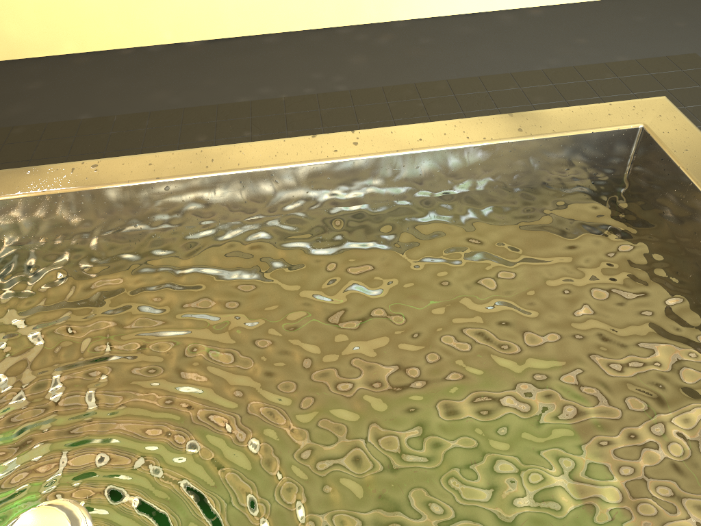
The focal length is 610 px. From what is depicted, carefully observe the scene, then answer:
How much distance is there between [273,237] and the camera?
1155 mm

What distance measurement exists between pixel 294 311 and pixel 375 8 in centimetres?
276

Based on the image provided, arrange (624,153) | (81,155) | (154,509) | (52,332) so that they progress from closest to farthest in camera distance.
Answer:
1. (154,509)
2. (52,332)
3. (624,153)
4. (81,155)

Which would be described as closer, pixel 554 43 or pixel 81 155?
pixel 81 155

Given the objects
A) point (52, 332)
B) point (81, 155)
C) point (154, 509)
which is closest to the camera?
point (154, 509)

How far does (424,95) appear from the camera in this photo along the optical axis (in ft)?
9.15

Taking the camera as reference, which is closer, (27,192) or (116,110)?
(27,192)

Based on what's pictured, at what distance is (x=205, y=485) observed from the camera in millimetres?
795

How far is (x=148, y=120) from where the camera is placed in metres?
2.76

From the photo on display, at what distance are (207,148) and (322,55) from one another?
2129mm

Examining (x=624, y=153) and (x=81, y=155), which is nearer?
(x=624, y=153)

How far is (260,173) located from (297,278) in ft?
0.71

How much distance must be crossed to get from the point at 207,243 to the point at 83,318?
0.25m

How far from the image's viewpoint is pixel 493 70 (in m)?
2.93

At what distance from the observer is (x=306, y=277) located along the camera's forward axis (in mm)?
1074

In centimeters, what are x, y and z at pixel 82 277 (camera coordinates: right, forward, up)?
(-49, 110, -4)

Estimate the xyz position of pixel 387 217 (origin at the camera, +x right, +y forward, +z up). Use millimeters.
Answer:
(73, 1183, 71)

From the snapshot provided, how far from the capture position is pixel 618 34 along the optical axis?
315 cm

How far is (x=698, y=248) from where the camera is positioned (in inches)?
41.1

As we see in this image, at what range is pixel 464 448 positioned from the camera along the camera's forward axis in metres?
0.82

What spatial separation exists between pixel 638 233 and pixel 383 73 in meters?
2.07

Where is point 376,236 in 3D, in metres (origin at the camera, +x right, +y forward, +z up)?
(0.05, 1.14, 0.03)

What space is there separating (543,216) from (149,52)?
2.76m
